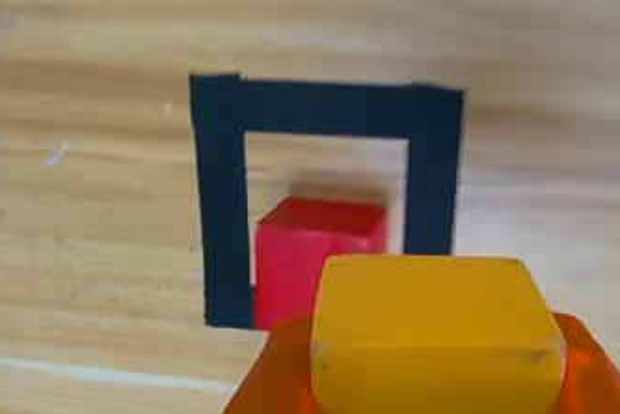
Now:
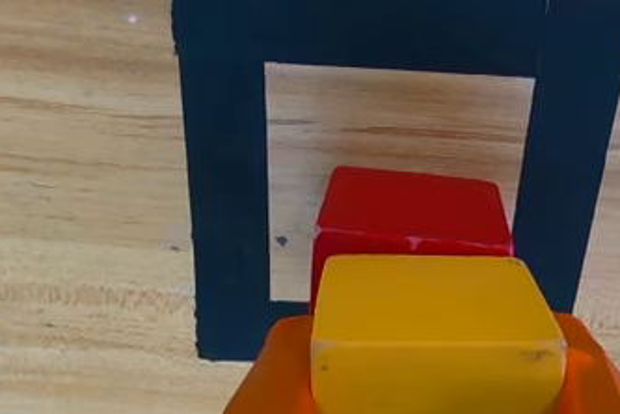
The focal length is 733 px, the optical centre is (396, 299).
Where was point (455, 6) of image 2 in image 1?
[353, 98]
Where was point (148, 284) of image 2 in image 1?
[174, 273]
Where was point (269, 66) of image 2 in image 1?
[247, 134]
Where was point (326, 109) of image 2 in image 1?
[281, 160]
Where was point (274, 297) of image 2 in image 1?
[253, 282]
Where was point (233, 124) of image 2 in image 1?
[226, 170]
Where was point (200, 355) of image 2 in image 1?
[207, 323]
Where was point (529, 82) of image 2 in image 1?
[406, 142]
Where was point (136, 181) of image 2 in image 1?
[168, 206]
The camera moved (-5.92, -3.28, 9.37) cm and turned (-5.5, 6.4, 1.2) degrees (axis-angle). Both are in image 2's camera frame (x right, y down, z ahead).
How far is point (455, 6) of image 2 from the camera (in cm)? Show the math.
Same point in image 1: (353, 98)
Lens distortion: small
Without the rotation = (353, 98) rotated by (5.5, -6.4, -1.2) degrees = (262, 19)
Shift in x = 262 − 455 = -193 px
Pixels from centre = 262 − 396 = -134 px
Depth = (focal length × move right − pixels from centre × move ahead) / shift = (733 × (-5.92) − (-134) × 9.37) / (-193) = (-4339.36 − (-1255.58)) / (-193) = -3083.78 / (-193) = 16.0 cm
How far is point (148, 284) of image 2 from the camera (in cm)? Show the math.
Same point in image 1: (174, 273)
Lens distortion: small
Without the rotation = (174, 273) rotated by (5.5, -6.4, -1.2) degrees = (78, 205)
Shift in y = 205 − 284 = -79 px
Pixels from centre = 205 − 299 = -94 px
Depth = (focal length × move down − pixels from centre × move ahead) / shift = (733 × (-3.28) − (-94) × 9.37) / (-79) = (-2404.24 − (-880.78)) / (-79) = -1523.46 / (-79) = 19.3 cm
